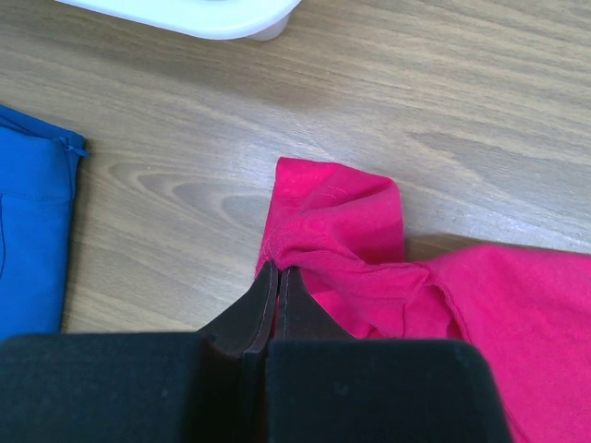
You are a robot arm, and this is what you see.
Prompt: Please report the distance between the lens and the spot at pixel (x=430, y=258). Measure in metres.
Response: 0.226 m

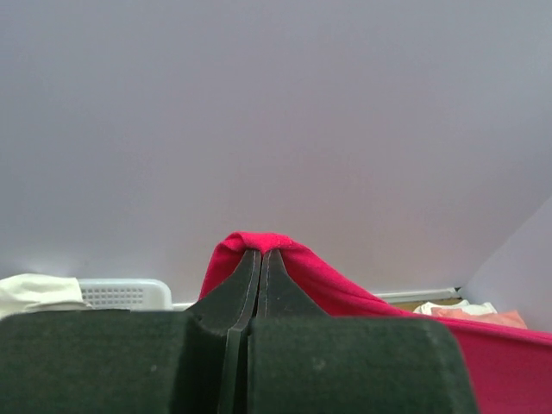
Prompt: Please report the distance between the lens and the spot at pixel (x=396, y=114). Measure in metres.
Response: 0.542 m

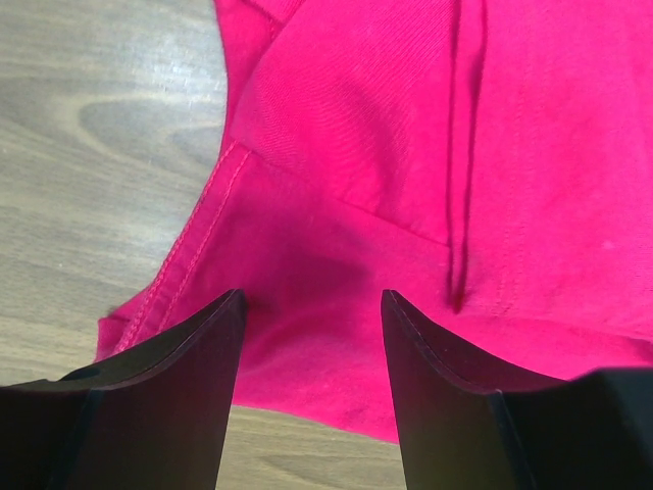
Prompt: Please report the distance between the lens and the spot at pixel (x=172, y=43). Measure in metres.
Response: 0.138 m

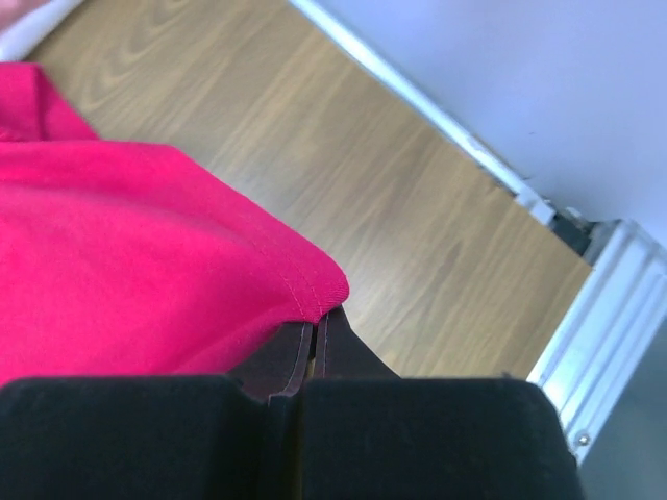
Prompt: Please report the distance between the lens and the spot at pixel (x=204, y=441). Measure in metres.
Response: 0.035 m

